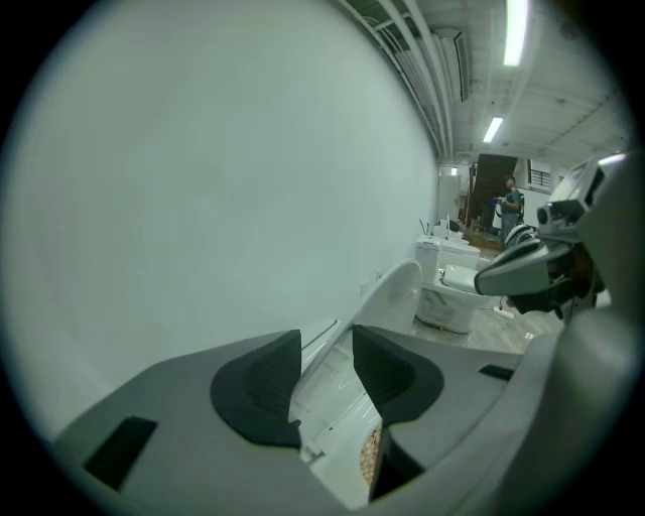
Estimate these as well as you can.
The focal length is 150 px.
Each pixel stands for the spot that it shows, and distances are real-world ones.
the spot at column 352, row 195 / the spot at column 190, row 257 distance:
68 centimeters
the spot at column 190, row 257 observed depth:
30 centimeters
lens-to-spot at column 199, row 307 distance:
32 centimeters
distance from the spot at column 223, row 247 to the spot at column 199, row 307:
17 centimeters
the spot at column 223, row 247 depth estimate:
35 centimeters
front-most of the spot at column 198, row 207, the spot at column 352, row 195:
The spot at column 198, row 207
